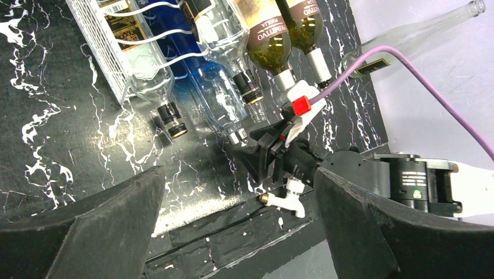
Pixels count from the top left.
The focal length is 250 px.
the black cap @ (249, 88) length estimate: 4.7 centimetres
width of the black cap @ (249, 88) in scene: 2.9 centimetres
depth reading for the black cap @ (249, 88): 36.3 centimetres
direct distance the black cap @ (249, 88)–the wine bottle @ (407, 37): 47.1 centimetres
